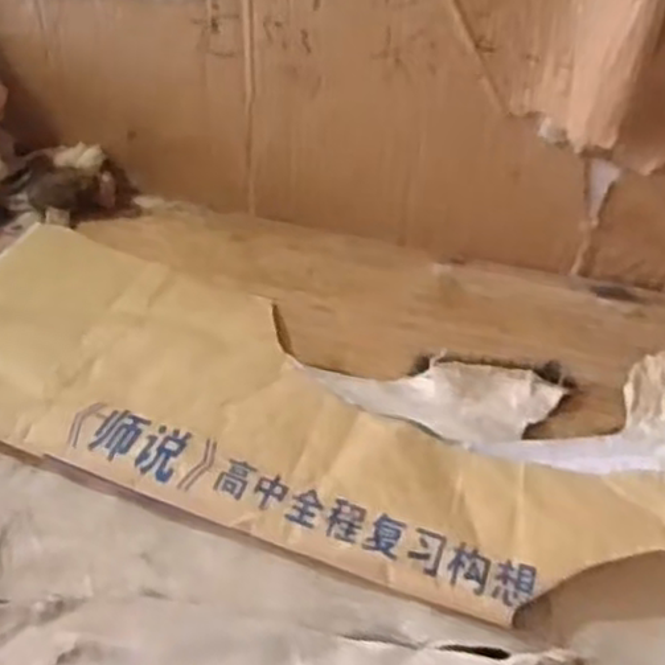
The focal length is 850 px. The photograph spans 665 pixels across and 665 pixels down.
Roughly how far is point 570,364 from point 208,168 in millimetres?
416

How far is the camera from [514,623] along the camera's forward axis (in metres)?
0.583

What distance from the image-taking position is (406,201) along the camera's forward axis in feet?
2.953

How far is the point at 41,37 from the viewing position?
88.0 cm

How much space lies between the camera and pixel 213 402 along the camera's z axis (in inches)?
27.04

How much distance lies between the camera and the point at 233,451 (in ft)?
2.114

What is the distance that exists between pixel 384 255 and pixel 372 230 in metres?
0.037

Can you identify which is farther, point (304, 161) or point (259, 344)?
point (304, 161)

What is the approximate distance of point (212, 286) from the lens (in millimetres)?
835

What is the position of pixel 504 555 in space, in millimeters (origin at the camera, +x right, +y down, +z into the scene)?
(100, 136, 599)

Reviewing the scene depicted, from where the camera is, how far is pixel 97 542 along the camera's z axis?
60.2 centimetres

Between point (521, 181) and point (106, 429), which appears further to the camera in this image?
point (521, 181)

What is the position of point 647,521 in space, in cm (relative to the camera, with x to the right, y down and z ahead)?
(19.0, 11.3, 62.0)

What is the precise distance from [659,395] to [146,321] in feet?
1.371

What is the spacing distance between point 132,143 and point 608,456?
57.1 cm

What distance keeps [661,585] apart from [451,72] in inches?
17.31

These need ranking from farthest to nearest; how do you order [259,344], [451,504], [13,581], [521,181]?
1. [521,181]
2. [259,344]
3. [451,504]
4. [13,581]

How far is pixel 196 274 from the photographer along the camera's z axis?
848 millimetres

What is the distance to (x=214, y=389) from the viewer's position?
2.296ft

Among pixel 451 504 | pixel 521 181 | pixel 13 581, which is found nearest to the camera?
pixel 13 581

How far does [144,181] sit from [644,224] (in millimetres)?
513

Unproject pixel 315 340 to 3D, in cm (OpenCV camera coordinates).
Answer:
(-2.0, 0.4, 79.1)

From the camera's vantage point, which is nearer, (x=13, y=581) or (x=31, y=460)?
(x=13, y=581)
